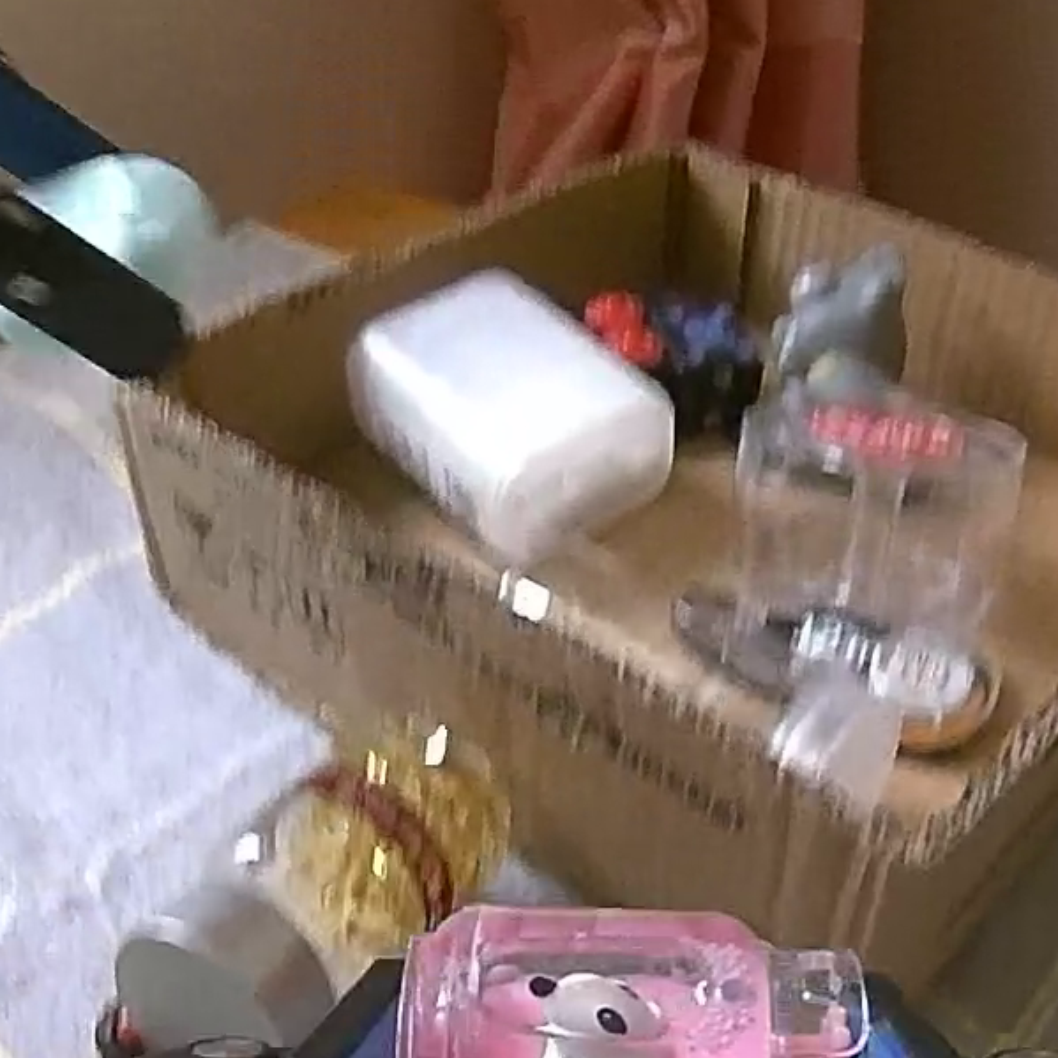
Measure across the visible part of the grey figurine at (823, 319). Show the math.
Real size ~ 4.1 cm
Edges: (778, 319), (905, 319)
Apparent size = 905 - 778 = 127 px
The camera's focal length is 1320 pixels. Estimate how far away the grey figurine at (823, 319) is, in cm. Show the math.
Distance = focal length * real size / apparent size = 1320 * 4.1 / 127 = 42.6 cm
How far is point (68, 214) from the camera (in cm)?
23.2
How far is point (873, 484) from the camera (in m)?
0.341
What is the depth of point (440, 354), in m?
0.375
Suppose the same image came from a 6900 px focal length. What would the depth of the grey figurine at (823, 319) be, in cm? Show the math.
Distance = focal length * real size / apparent size = 6900 * 4.1 / 127 = 222.8 cm
